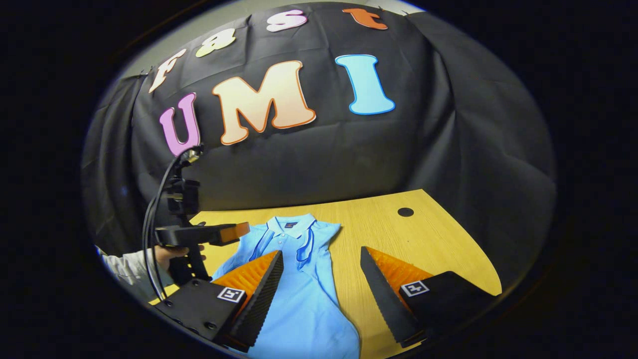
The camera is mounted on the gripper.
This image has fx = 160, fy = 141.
Estimate the camera's range to the shirt seen at [303, 303].
23.6 centimetres
Give an estimate of the distance between the shirt seen at [303, 303] and the table seen at [428, 239].
36.4 centimetres
What's the depth to the spot at [234, 103]?
43.9 centimetres
What's the difference between how far the spot at [356, 111] is and how far the table seen at [428, 239] is from the camera?
15.0 centimetres
Work out how far the spot at [433, 162] is from the camera's viewpoint.
58.2 centimetres
distance from camera to the spot at [431, 208]?
45.0 centimetres
How far is the spot at [431, 208] located from the spot at [272, 73]?
78.1 centimetres
Estimate the distance between the camera and the spot at [306, 221].
50.9 centimetres
